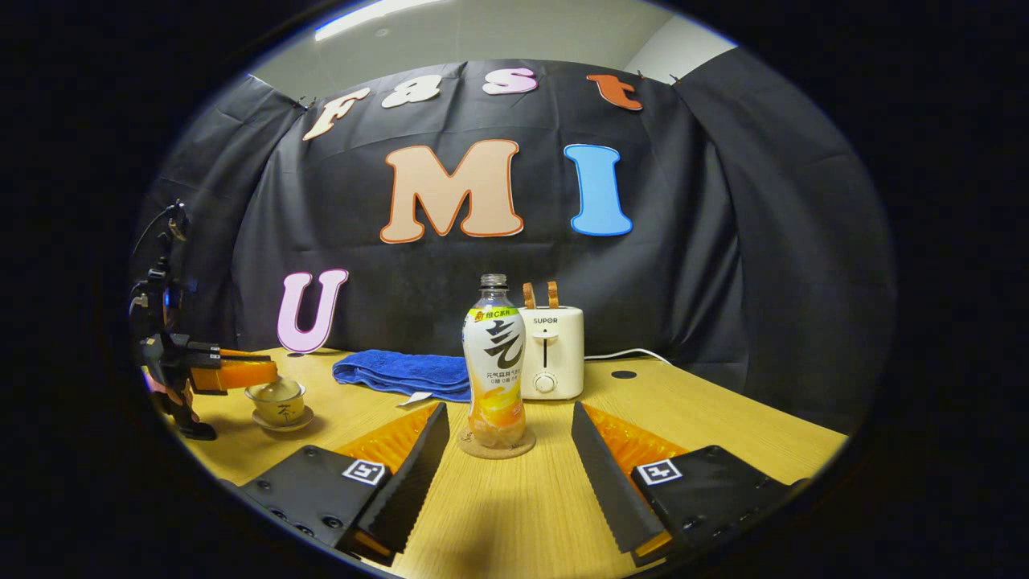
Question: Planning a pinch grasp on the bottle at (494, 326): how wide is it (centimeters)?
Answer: 5.2 centimeters

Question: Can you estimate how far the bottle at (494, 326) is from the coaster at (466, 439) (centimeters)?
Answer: 16.5 centimeters

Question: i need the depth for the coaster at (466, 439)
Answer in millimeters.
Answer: 254 millimeters

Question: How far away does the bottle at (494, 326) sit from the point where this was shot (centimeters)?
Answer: 22.3 centimeters

